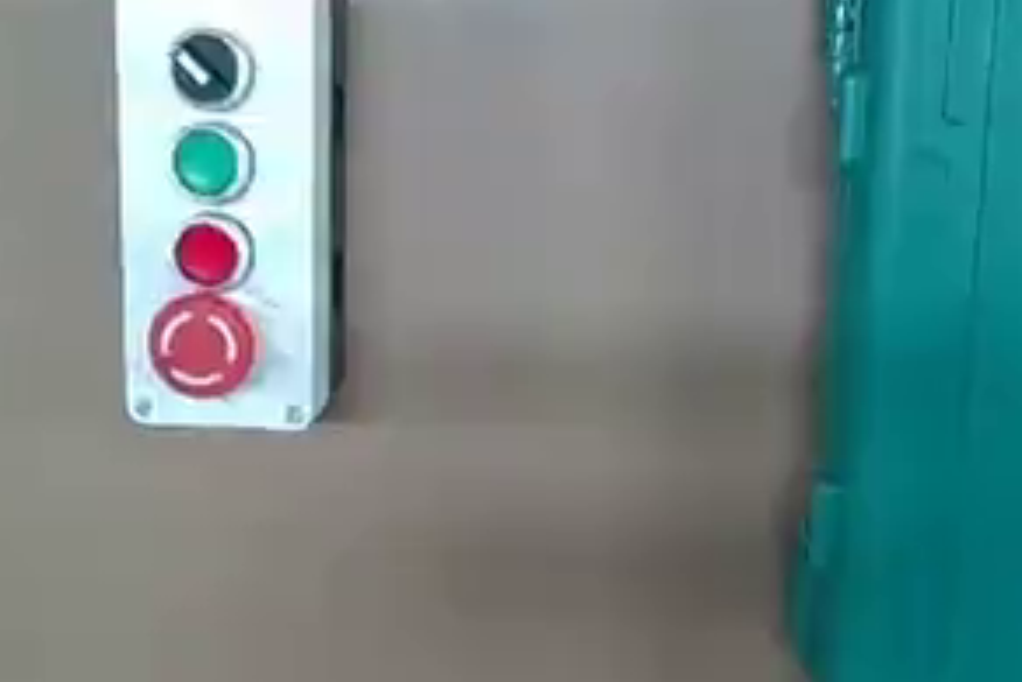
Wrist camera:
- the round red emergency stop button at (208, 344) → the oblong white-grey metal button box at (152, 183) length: 63 millimeters
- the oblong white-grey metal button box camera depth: 495 millimeters
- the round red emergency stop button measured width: 39 millimeters
